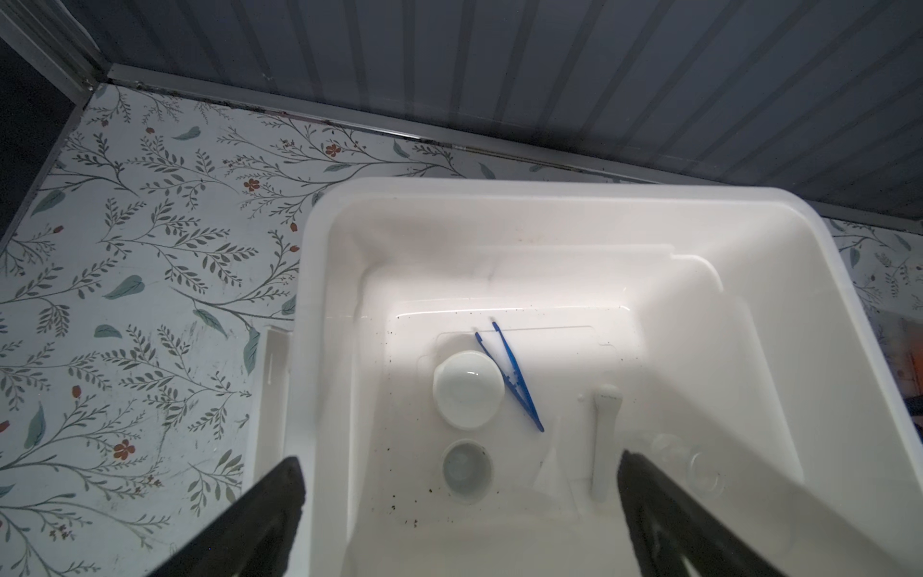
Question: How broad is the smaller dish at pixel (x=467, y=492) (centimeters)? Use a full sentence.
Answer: A grasp on the smaller dish at pixel (x=467, y=492) requires a jaw opening of about 4.1 cm.

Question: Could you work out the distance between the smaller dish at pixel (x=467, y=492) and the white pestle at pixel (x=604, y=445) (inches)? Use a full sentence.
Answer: Going straight from the smaller dish at pixel (x=467, y=492) to the white pestle at pixel (x=604, y=445) covers 5.8 in.

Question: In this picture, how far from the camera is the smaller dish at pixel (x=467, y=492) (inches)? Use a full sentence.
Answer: Looking through the camera, the smaller dish at pixel (x=467, y=492) is about 10.2 in away.

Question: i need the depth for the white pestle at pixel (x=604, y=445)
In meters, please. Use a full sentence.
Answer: The white pestle at pixel (x=604, y=445) appears at a camera distance of 0.318 m.

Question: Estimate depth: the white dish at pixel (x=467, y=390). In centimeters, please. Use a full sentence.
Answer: The white dish at pixel (x=467, y=390) sits 29.6 cm from the camera.

